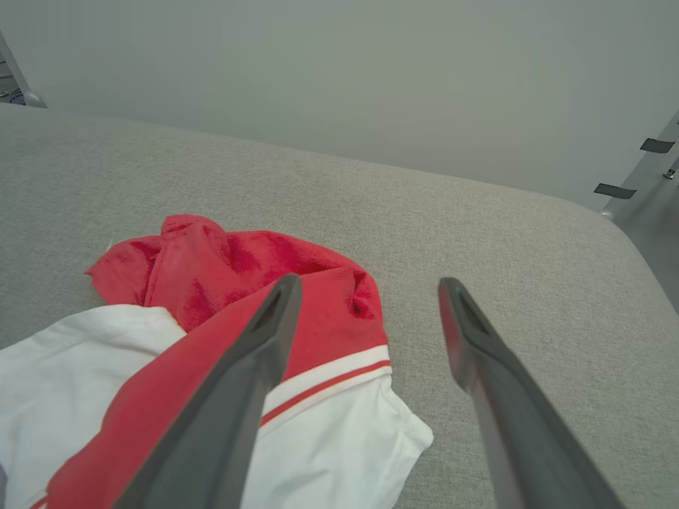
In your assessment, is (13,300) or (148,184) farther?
(148,184)

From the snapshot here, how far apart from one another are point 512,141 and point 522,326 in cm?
41.2

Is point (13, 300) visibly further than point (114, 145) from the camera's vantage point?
No

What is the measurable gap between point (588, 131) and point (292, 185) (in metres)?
0.490

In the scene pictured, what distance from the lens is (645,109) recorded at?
18.94 inches

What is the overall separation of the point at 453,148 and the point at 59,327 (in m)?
0.585

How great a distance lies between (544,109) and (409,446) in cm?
54.6

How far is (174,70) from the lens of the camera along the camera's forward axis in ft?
2.034

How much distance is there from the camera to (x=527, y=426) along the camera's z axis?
6.0cm

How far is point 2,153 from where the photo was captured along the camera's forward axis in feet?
1.205

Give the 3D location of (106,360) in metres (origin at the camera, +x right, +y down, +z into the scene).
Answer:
(-0.131, 0.060, 0.200)

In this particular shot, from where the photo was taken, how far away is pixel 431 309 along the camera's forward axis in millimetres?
274

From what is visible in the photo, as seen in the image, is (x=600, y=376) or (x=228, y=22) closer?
(x=600, y=376)

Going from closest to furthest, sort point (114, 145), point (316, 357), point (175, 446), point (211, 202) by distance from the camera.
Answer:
1. point (175, 446)
2. point (316, 357)
3. point (211, 202)
4. point (114, 145)

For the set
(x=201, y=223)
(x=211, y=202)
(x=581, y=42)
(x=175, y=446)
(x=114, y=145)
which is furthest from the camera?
(x=581, y=42)

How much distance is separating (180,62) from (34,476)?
0.634 meters

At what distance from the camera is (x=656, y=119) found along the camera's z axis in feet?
1.600

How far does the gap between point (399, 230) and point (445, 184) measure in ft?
0.401

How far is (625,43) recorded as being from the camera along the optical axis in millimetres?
433

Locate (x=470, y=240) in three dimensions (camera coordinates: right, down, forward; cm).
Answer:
(13.1, -1.4, 33.9)

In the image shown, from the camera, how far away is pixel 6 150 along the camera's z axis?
0.373 meters

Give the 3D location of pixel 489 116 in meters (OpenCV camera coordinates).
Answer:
(0.245, -0.225, 0.547)

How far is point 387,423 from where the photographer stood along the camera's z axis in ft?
0.646
